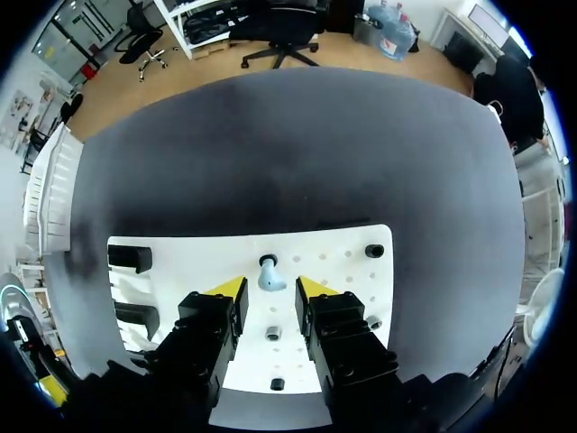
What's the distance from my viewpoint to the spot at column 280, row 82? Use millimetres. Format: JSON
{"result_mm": 177}

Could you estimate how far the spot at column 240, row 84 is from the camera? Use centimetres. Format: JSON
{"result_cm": 18.3}

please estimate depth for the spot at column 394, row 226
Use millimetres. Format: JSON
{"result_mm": 141}

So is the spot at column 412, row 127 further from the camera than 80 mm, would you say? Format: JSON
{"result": true}

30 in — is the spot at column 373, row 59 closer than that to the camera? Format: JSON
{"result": false}

